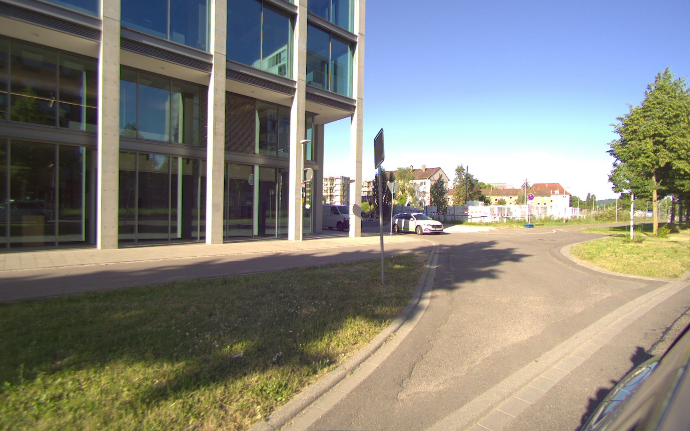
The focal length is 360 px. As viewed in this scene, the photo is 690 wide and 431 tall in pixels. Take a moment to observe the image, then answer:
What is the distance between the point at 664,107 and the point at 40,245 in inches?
1306

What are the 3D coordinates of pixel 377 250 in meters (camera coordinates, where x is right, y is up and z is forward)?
(1.46, -1.48, 14.02)

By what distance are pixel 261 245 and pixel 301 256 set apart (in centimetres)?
316

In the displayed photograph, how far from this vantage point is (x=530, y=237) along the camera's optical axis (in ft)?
69.2

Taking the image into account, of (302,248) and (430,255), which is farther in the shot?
(302,248)

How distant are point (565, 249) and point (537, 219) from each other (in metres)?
27.3

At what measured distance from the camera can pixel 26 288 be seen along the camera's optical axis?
6.66 m

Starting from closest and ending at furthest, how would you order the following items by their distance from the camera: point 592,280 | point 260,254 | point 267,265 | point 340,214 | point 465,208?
point 592,280 < point 267,265 < point 260,254 < point 340,214 < point 465,208

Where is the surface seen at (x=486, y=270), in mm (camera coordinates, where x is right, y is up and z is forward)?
(3827, -1492, 9332)

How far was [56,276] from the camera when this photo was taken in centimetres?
771

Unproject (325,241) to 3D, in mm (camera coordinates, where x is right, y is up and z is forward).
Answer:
(-698, -1370, 16868)

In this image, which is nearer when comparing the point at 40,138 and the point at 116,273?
the point at 116,273

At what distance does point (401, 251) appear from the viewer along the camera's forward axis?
13.7 meters

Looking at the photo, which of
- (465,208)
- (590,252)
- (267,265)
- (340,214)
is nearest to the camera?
(267,265)

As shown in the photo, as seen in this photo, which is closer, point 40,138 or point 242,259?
point 242,259

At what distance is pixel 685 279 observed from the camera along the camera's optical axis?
840 centimetres

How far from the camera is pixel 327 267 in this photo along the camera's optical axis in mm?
10270

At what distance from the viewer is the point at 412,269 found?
888 cm

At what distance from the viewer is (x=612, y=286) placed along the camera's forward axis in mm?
7613

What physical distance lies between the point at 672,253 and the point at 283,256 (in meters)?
13.5

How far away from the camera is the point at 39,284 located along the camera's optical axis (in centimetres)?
701

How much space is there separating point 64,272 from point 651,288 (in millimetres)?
12622

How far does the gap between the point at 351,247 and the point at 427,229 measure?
34.5 feet
